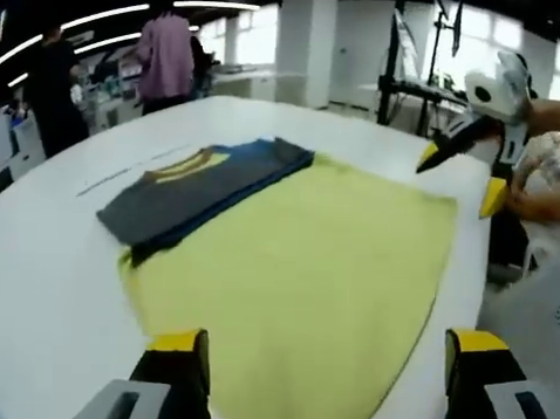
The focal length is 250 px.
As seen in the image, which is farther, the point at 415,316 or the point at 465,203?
the point at 465,203

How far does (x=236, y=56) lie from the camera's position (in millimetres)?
4970

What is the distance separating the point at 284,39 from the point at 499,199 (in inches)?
194.69

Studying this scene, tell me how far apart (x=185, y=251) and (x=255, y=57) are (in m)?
5.579

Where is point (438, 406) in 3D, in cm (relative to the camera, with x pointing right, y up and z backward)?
(9.8, -13.1, -9.9)

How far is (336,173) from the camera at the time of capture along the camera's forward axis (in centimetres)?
36.9

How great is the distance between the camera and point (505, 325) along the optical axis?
119 millimetres

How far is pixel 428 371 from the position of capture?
0.405 feet

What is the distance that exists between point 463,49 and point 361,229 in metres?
4.657

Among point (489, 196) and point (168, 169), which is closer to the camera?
point (489, 196)

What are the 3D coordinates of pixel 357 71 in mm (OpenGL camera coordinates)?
(1413, 2773, -4242)

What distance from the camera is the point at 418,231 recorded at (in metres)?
0.253

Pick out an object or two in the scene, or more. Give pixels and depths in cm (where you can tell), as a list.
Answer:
- garment (291, 256): 22.5 cm
- white table (35, 268)

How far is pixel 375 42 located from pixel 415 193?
16.251 ft

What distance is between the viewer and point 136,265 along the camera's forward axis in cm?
21.3

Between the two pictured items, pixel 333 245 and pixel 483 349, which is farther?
pixel 333 245

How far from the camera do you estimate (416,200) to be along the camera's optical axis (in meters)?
0.308

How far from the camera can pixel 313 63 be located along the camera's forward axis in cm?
390.4
